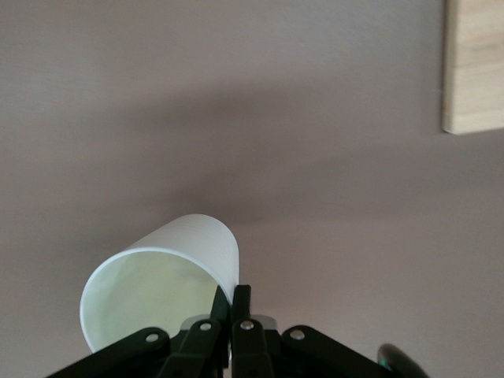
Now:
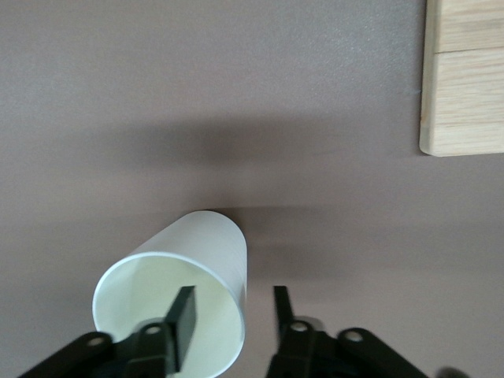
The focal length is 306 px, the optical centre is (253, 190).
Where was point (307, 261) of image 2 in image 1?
[367, 213]
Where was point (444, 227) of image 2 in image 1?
[462, 181]
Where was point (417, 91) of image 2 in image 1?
[441, 91]
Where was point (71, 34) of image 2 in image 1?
[198, 71]
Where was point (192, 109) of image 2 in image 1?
[285, 116]
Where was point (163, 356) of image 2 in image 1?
on the gripper
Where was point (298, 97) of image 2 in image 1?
[360, 102]
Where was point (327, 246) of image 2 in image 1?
[381, 201]
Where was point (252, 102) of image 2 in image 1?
[327, 108]
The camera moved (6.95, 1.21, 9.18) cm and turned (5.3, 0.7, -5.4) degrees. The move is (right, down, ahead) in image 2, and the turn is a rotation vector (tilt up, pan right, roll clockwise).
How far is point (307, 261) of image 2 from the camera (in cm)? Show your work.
Same point in image 1: (367, 213)
Lens distortion: small
Corrected for the turn = (367, 213) rotated by (-5.3, -0.7, 5.4) degrees = (360, 252)
Parallax in x = 360 − 307 = 53 px
Pixels from centre = 360 − 253 = 107 px
Depth = (focal length × move right − pixels from centre × move ahead) ÷ parallax = (306 × 6.95 − 107 × 9.18) ÷ 53 = (2126.7 − 982.26) ÷ 53 = 1144.44 ÷ 53 = 21.6 cm
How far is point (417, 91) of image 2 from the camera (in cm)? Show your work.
Same point in image 1: (441, 91)
Lens distortion: small
Corrected for the turn = (441, 91) rotated by (-5.3, -0.7, 5.4) degrees = (439, 139)
Parallax in y = 139 − 91 = 48 px
Pixels from centre = 139 − 190 = -51 px
Depth = (focal length × move down − pixels from centre × move ahead) ÷ parallax = (306 × 1.21 − (-51) × 9.18) ÷ 48 = (370.26 − (-468.18)) ÷ 48 = 838.44 ÷ 48 = 17.5 cm
